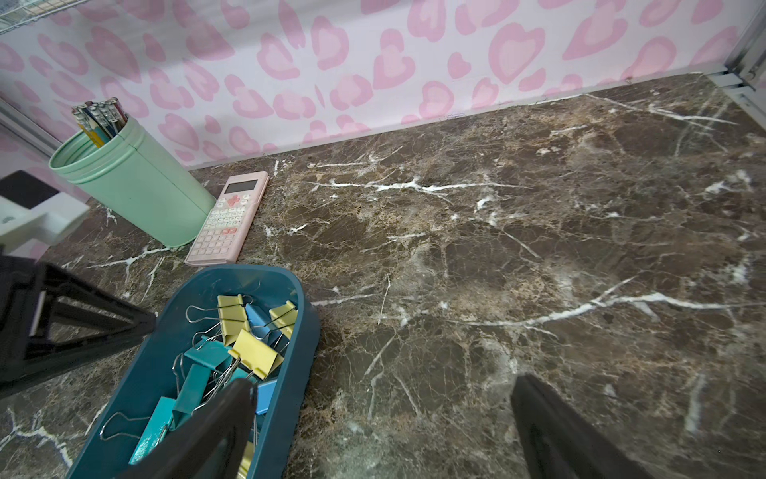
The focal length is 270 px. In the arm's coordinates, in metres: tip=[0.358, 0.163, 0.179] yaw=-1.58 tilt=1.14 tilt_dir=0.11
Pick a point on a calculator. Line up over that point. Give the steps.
Calculator: pixel (219, 242)
Going straight down, the gripper lands at: (432, 434)
Error right in the image ~ -0.281 m
Error up in the image ~ 0.216 m
Image right, in the arm's axes = (cos(yaw), sin(yaw)) = (cos(-1.58), sin(-1.58)) = (-0.009, -1.000)
Image up, in the arm's axes = (-sin(yaw), cos(yaw)) = (1.000, -0.009)
Move = error right * image right + error up * image up = -0.281 * (-0.009, -1.000) + 0.216 * (1.000, -0.009) = (0.219, 0.279) m
Goal = tip + move = (0.358, 0.163) + (0.219, 0.279) = (0.577, 0.442) m
Length of the move = sqrt(0.219**2 + 0.279**2) = 0.355 m
Lined up before moving (within 0.02 m)? 0.355 >= 0.02, so no
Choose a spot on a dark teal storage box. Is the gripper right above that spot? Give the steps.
Dark teal storage box: pixel (147, 383)
Going straight down, the gripper lands at: (432, 434)
Error right in the image ~ -0.269 m
Error up in the image ~ 0.038 m
Image right, in the arm's axes = (cos(yaw), sin(yaw)) = (cos(-1.58), sin(-1.58)) = (-0.009, -1.000)
Image up, in the arm's axes = (-sin(yaw), cos(yaw)) = (1.000, -0.009)
Move = error right * image right + error up * image up = -0.269 * (-0.009, -1.000) + 0.038 * (1.000, -0.009) = (0.040, 0.269) m
Goal = tip + move = (0.358, 0.163) + (0.040, 0.269) = (0.398, 0.432) m
Length of the move = sqrt(0.040**2 + 0.269**2) = 0.272 m
Lined up (within 0.02 m)? 0.272 >= 0.02, so no
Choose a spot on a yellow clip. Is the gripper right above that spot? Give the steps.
Yellow clip: pixel (259, 358)
Going straight down, the gripper lands at: (432, 434)
Error right in the image ~ -0.166 m
Error up in the image ~ 0.059 m
Image right, in the arm's axes = (cos(yaw), sin(yaw)) = (cos(-1.58), sin(-1.58)) = (-0.009, -1.000)
Image up, in the arm's axes = (-sin(yaw), cos(yaw)) = (1.000, -0.009)
Move = error right * image right + error up * image up = -0.166 * (-0.009, -1.000) + 0.059 * (1.000, -0.009) = (0.060, 0.165) m
Goal = tip + move = (0.358, 0.163) + (0.060, 0.165) = (0.418, 0.328) m
Length of the move = sqrt(0.060**2 + 0.165**2) = 0.176 m
Lined up (within 0.02 m)? 0.176 >= 0.02, so no
